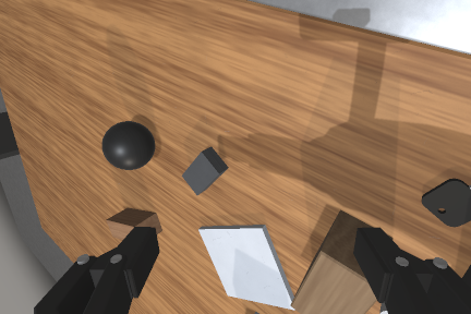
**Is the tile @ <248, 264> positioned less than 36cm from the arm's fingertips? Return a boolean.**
True

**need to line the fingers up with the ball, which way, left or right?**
Left.

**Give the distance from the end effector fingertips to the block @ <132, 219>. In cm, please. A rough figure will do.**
About 28cm.

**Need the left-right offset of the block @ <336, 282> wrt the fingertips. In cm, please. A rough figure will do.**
Right: 5cm.

